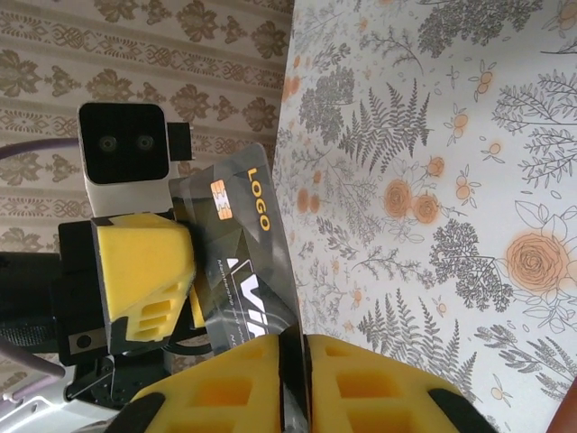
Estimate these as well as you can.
Q: Now determine: the spot at pixel (481,319) or the spot at pixel (542,211), which is farther from the camera?
A: The spot at pixel (481,319)
Q: Give the depth of the spot at pixel (122,234) relative to the camera.
A: 0.116m
Q: depth from camera for the spot at pixel (415,197)
A: 0.343m
Q: the depth at the spot at pixel (52,156)?
A: 0.586m
Q: What's the 3D distance the spot at pixel (130,170) to the spot at pixel (122,234)?
A: 0.080m
Q: How far does the camera sit from the spot at pixel (387,226)?
A: 0.379m
Q: please estimate depth for the spot at pixel (130,170)
A: 0.184m
